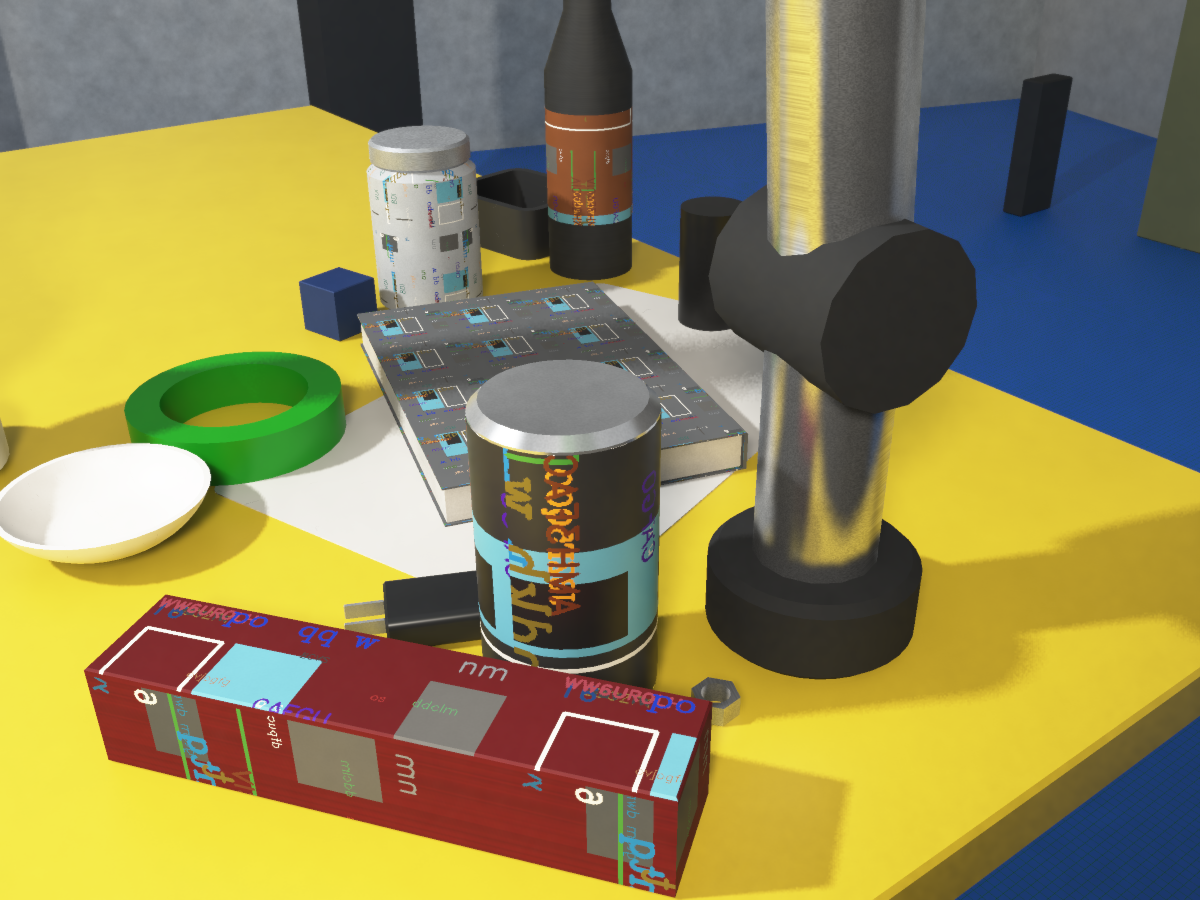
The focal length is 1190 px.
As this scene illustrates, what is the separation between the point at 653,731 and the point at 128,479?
0.330 metres

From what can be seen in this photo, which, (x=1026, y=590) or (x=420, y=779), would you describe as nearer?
(x=420, y=779)

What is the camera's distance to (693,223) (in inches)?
28.62

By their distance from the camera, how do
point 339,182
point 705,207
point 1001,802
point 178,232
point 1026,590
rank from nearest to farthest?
point 1001,802, point 1026,590, point 705,207, point 178,232, point 339,182

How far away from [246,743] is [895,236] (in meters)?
0.268

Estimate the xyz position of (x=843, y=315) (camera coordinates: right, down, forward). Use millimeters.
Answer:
(78, -43, 380)

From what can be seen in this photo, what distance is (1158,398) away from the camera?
235.9cm

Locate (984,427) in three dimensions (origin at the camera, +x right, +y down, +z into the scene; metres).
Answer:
(0.206, -0.012, 0.638)

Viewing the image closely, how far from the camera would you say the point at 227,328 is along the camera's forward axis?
2.522 feet

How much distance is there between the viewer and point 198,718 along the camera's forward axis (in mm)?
394

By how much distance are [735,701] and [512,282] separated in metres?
0.469

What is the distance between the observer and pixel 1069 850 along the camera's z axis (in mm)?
1349

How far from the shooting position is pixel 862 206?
380 mm

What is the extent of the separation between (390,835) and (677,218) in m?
3.134

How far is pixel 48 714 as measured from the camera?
443mm

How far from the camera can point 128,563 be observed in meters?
0.531

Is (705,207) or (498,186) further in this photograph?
(498,186)
